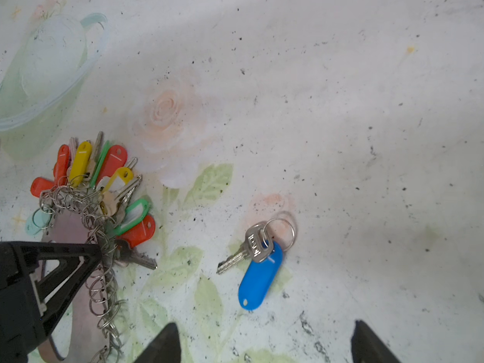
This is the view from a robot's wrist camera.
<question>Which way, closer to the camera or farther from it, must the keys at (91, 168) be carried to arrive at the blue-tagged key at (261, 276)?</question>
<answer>closer</answer>
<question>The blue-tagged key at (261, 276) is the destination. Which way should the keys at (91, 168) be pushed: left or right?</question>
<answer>right</answer>
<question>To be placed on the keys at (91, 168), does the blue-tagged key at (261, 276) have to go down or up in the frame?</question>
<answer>up</answer>
